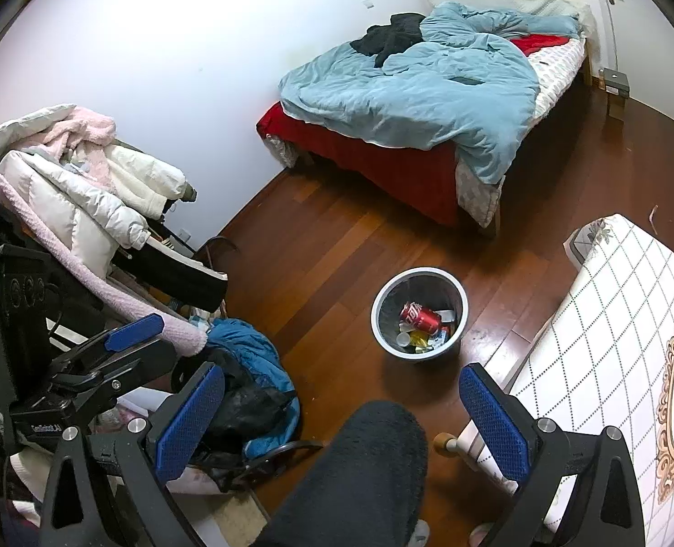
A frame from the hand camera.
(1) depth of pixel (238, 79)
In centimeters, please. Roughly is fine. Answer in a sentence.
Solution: From the lens, pixel (238, 79) is about 139 cm away.
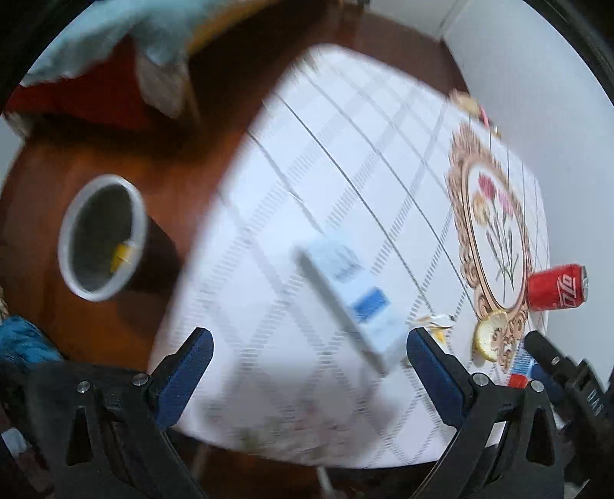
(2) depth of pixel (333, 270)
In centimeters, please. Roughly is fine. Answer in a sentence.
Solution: From the lens, pixel (333, 270) is about 18 cm away.
